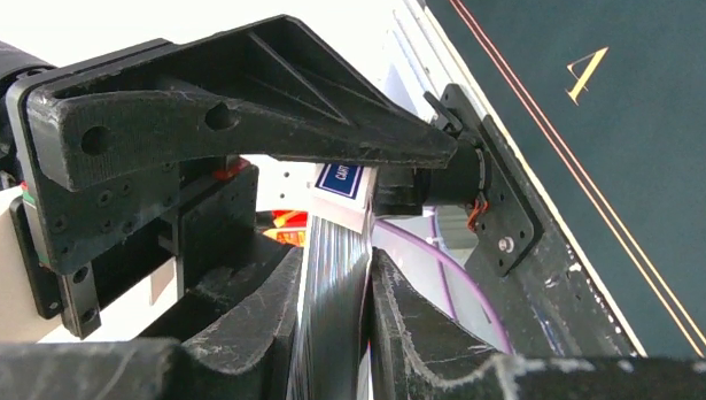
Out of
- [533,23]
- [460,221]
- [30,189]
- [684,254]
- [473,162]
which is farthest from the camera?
[460,221]

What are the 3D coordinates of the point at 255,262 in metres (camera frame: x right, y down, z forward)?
(-0.043, 0.028, 0.220)

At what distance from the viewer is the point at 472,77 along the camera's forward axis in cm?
49.3

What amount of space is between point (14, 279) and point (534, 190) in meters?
0.36

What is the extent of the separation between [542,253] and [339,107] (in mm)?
290

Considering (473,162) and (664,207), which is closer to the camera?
(664,207)

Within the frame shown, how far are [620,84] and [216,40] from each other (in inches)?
10.91

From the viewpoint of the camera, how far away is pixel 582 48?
35.2 centimetres

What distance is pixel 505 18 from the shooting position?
438 mm

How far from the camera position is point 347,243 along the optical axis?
126mm

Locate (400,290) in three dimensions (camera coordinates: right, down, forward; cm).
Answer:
(1.0, 1.9, 10.6)

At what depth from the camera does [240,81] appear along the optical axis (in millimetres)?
162

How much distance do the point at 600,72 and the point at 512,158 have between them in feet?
0.37

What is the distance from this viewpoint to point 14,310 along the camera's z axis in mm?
148

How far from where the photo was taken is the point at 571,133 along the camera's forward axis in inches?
14.44

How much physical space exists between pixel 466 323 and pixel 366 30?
398 mm

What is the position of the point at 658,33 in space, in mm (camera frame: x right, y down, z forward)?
(181, -99, 295)

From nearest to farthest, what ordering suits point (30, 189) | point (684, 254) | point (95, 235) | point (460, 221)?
point (30, 189) → point (95, 235) → point (684, 254) → point (460, 221)

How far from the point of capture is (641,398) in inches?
1.25

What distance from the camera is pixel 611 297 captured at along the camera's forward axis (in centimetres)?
33.6

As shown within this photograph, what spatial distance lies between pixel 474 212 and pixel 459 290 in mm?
94

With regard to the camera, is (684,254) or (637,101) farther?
(637,101)

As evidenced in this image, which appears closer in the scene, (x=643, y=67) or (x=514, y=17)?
(x=643, y=67)
